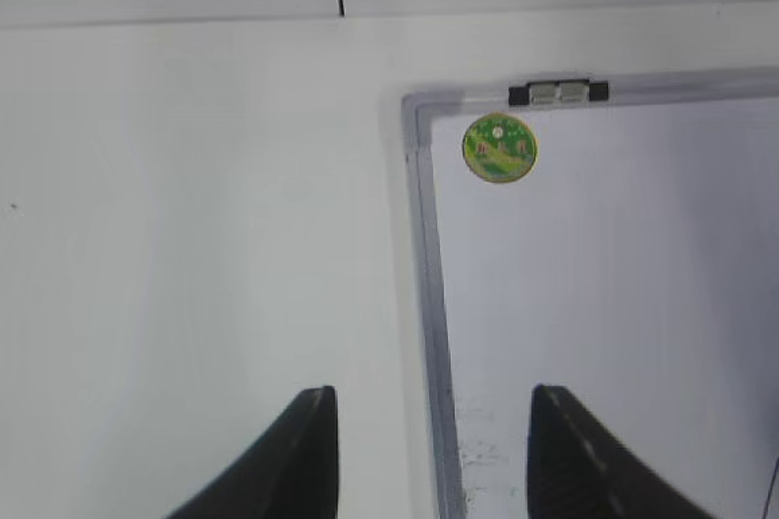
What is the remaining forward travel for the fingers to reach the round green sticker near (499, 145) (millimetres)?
approx. 376 mm
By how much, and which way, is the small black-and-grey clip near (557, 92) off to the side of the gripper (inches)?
3.7 in right
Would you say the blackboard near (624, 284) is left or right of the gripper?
right
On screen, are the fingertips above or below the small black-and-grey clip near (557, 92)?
below
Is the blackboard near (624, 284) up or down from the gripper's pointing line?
down
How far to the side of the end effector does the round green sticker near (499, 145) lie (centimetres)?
5.0 cm right
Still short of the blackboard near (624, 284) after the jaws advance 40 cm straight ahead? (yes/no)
no
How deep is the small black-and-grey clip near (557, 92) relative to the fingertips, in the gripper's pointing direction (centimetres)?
approx. 40.0 cm
